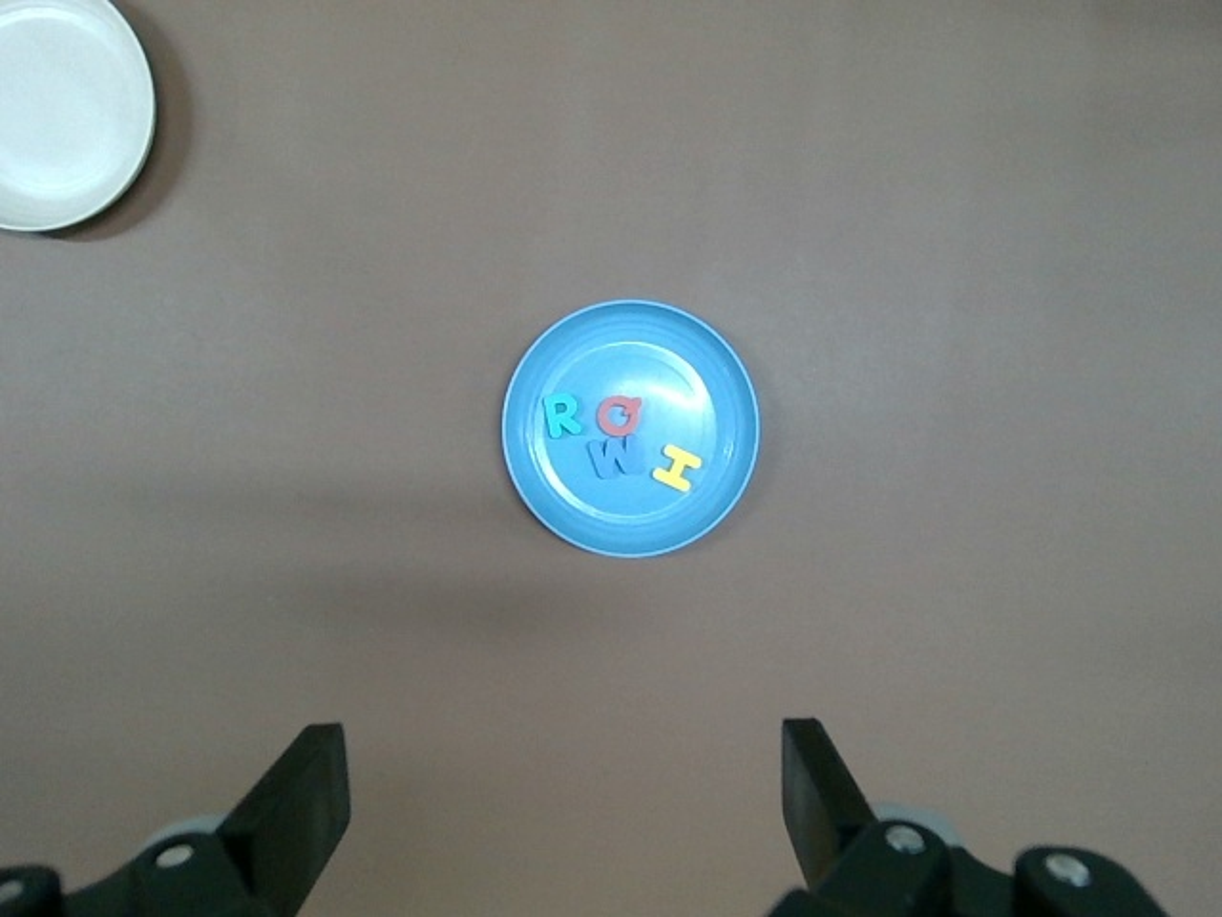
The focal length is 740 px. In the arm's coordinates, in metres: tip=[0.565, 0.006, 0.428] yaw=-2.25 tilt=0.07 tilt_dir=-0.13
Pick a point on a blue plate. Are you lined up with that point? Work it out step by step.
Blue plate: pixel (575, 505)
Where the gripper would land: (617, 508)
Offset right in the picture ≈ -0.034 m
Offset up in the picture ≈ 0.004 m
Picture right, in the arm's axes = (cos(yaw), sin(yaw)) = (cos(-2.25), sin(-2.25)) = (-0.628, -0.778)
Picture up, in the arm's axes = (-sin(yaw), cos(yaw)) = (0.778, -0.628)
Move = offset right × picture right + offset up × picture up = -0.034 × (-0.628, -0.778) + 0.004 × (0.778, -0.628) = (0.024, 0.024) m
Goal = tip + move = (0.565, 0.006) + (0.024, 0.024) = (0.589, 0.030) m
Length of the move = √(0.024² + 0.024²) = 0.034 m
Lined up (within 0.02 m)? 0.034 ≥ 0.02, so no
